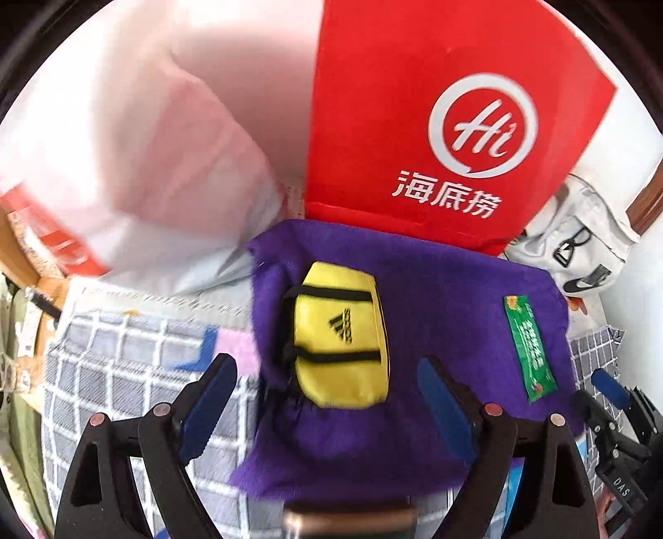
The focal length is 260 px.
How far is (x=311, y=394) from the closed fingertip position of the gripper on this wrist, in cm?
3.8

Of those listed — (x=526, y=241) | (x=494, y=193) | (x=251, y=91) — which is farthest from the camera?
(x=526, y=241)

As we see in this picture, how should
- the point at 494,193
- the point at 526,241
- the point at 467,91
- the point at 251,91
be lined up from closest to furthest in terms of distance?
the point at 467,91 < the point at 494,193 < the point at 251,91 < the point at 526,241

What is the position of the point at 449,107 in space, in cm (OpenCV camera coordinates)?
(7.3, -10.8, 11.2)

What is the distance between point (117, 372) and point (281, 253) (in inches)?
7.00

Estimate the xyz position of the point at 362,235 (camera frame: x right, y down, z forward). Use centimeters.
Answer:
(3.0, -4.5, 21.3)

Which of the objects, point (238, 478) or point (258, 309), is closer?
point (238, 478)

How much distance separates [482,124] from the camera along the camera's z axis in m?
0.116

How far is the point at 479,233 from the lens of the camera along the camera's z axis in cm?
20.9

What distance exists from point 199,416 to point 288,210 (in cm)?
19.3

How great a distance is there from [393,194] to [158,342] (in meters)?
0.224

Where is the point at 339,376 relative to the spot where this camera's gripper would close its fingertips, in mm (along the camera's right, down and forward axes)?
(8, 23, 28)

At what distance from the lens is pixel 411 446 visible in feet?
0.537

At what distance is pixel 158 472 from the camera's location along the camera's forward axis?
41 mm

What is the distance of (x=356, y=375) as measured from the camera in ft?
0.526

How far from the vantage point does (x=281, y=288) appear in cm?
18.1

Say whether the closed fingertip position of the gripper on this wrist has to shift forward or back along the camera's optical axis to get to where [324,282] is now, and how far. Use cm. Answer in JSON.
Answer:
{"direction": "forward", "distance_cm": 5.9}

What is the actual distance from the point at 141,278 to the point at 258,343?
0.096 meters

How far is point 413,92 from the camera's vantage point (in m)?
0.108

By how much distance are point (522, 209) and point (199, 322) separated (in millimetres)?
302

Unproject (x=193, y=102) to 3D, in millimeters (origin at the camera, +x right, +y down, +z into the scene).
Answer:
(-68, -94, 90)

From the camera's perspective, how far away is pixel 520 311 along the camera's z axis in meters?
0.236

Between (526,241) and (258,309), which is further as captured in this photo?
(526,241)

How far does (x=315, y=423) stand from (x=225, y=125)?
205 millimetres

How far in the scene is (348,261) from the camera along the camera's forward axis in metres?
0.219

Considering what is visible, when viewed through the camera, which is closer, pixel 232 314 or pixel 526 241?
pixel 232 314

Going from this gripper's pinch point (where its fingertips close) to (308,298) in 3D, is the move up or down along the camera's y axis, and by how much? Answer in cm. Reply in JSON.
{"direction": "up", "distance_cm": 2.7}
